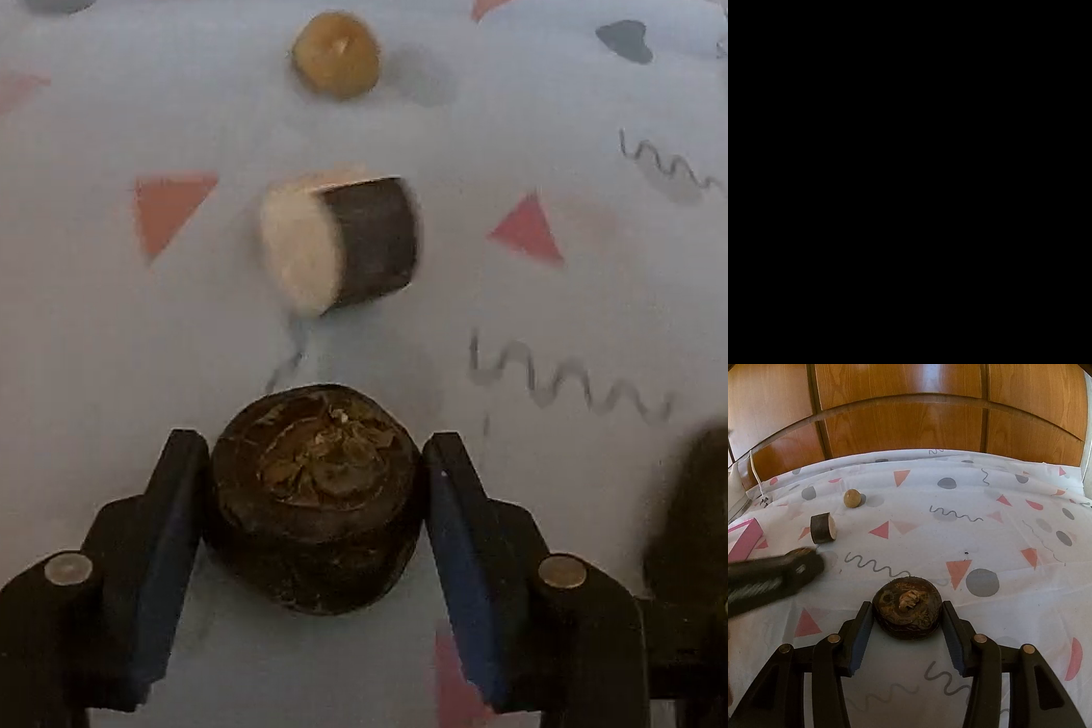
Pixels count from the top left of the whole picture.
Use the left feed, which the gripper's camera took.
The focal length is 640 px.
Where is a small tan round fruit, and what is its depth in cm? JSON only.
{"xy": [335, 54], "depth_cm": 18.4}
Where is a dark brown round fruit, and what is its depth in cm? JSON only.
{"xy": [312, 495], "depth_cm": 10.2}
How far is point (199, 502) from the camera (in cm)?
10.6
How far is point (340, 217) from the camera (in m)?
0.131
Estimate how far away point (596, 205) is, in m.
0.190
